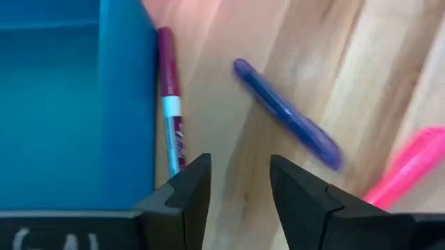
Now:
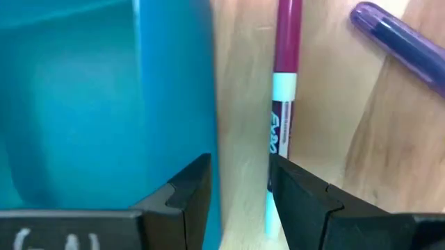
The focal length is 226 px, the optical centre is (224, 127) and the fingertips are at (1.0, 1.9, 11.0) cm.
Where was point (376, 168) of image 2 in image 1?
[247, 176]
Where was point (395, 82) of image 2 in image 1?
[259, 115]
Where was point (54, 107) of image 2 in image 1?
out of view
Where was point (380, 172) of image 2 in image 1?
[250, 179]
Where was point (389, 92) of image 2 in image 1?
[256, 121]
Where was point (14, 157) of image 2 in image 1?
out of view
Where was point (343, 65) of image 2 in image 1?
[227, 99]
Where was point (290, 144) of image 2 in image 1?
[182, 150]
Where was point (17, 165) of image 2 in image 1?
out of view
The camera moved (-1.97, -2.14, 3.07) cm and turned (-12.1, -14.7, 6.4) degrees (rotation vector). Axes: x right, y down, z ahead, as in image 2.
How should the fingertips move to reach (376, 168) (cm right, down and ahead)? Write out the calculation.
Match in image 1: (247, 176)
Lens distortion: small
Without the rotation = (247, 176) rotated by (12.1, 14.7, -6.4) degrees = (310, 123)
Parallax in x = 310 - 376 = -66 px
Pixels from centre = 310 - 224 = 86 px
Depth = (focal length × move right - pixels from centre × move ahead) / parallax = (226 × (-1.97) - 86 × 3.07) / (-66) = (-445.22 - 264.02) / (-66) = -709.24 / (-66) = 10.7 cm
Right of the camera = (x - centre x) × depth / focal length = (376 - 224) × 10.7 / 226 = 7.2 cm
Down from the camera = (y - centre y) × depth / focal length = (168 - 127) × 10.7 / 226 = 1.9 cm
Offset = (right, down, depth) - fingertips = (7.2, 1.9, 10.7) - (1.0, 1.9, 11.0) = (6.2, 0.0, -0.3) cm
Would closing now pinch that exact spot? no
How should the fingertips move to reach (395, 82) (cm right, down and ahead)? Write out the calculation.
Match in image 1: (259, 115)
Lens distortion: small
Without the rotation = (259, 115) rotated by (12.1, 14.7, -6.4) degrees = (320, 55)
Parallax in x = 320 - 395 = -75 px
Pixels from centre = 320 - 224 = 96 px
Depth = (focal length × move right - pixels from centre × move ahead) / parallax = (226 × (-1.97) - 96 × 3.07) / (-75) = (-445.22 - 294.72) / (-75) = -739.94 / (-75) = 9.9 cm
Right of the camera = (x - centre x) × depth / focal length = (395 - 224) × 9.9 / 226 = 7.5 cm
Down from the camera = (y - centre y) × depth / focal length = (82 - 127) × 9.9 / 226 = -2.0 cm
Offset = (right, down, depth) - fingertips = (7.5, -2.0, 9.9) - (1.0, 1.9, 11.0) = (6.5, -3.9, -1.1) cm
Would closing now pinch that exact spot? no
